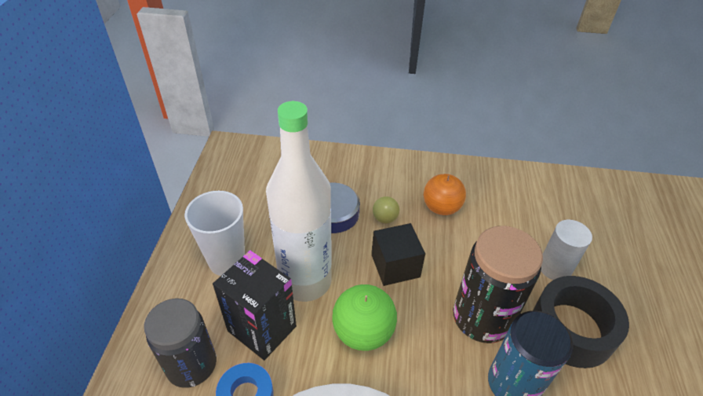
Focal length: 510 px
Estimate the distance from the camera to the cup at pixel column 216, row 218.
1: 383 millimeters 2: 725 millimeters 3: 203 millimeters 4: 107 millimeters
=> 2
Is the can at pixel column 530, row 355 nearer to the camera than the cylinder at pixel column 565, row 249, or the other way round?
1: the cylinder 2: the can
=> 2
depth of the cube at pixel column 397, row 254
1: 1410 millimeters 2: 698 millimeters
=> 2
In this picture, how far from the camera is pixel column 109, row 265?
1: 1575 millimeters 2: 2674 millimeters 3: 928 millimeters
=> 3
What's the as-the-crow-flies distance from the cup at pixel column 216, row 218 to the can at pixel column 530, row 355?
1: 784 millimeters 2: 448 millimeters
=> 2
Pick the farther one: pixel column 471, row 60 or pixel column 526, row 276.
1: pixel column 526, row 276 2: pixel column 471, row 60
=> 2
